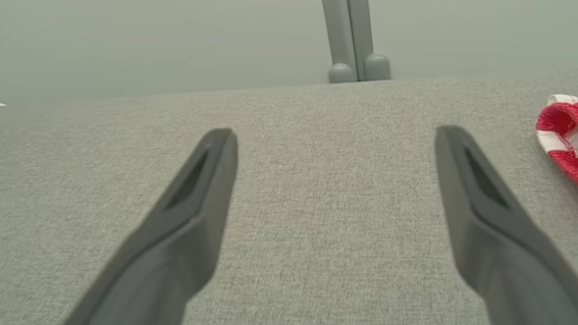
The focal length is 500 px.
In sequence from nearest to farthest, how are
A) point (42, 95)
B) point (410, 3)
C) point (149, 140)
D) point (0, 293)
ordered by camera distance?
point (0, 293), point (149, 140), point (410, 3), point (42, 95)

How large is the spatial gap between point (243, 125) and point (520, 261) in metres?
0.346

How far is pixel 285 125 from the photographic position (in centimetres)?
39.7

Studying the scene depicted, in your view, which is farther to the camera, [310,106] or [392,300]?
[310,106]

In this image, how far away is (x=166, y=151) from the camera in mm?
394

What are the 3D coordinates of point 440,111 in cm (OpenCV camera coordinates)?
(11.7, -3.9, 37.9)

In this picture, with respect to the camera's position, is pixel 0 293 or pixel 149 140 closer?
pixel 0 293

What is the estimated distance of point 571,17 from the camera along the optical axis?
672mm

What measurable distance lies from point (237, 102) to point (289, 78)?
0.349 m

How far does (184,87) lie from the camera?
0.833 meters

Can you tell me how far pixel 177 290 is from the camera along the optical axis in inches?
3.06

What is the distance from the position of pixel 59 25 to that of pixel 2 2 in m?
0.097

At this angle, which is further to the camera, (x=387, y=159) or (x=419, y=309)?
(x=387, y=159)

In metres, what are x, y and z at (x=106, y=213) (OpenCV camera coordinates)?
(-0.120, 0.033, 0.343)

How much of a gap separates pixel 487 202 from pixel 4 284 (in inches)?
12.09

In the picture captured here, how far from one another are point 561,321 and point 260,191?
0.272 meters

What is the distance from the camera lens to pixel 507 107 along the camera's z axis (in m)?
0.368

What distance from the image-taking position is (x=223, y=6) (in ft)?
2.411

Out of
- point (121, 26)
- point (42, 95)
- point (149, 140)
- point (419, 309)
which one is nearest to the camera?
point (419, 309)

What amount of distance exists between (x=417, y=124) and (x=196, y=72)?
0.523m

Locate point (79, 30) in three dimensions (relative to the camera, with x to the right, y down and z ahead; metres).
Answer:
(-0.337, -0.213, 0.799)

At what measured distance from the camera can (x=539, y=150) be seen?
31.8 centimetres

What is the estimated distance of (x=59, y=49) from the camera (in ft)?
2.722
